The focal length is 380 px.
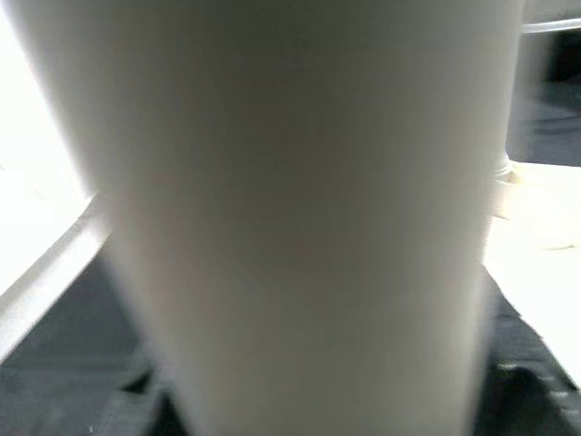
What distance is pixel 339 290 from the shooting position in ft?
0.185

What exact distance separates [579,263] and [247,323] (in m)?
0.248

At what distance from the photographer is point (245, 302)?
0.058 m

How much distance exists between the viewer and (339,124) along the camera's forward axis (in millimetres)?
45

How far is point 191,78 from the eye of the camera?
4.4cm

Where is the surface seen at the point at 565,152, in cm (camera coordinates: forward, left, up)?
(39.3, -28.9, 6.9)

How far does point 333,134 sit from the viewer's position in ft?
0.149

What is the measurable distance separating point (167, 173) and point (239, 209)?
0.010m

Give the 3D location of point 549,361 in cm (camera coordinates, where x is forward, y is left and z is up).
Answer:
(6.2, -4.2, -2.3)

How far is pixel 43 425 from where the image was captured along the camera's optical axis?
0.212 meters

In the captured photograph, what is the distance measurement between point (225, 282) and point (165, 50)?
0.107 ft

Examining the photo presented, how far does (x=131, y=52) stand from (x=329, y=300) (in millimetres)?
42

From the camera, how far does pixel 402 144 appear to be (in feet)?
0.154

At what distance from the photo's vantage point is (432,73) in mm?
45

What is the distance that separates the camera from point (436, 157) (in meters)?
0.049

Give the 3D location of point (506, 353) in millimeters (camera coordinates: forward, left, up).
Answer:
(61, -35, -22)
